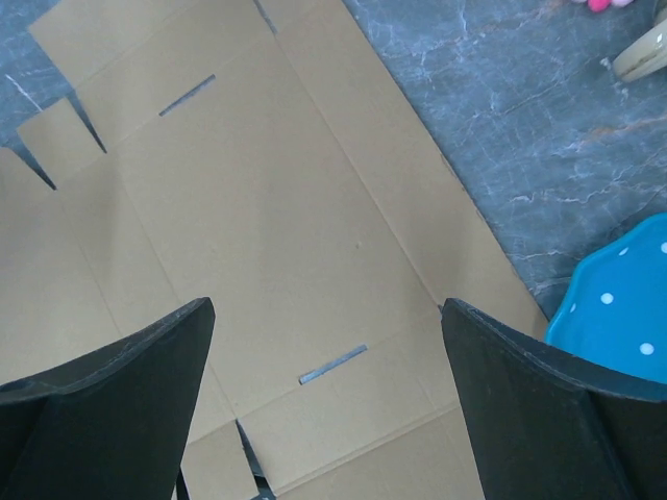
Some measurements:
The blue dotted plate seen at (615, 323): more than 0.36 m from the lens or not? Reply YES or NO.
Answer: NO.
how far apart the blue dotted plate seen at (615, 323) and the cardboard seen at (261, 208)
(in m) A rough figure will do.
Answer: 0.26
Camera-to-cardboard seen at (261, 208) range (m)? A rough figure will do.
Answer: 0.33
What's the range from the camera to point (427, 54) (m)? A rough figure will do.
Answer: 0.31
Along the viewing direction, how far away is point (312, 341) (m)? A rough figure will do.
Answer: 0.31
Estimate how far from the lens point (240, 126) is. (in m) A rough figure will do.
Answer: 0.34
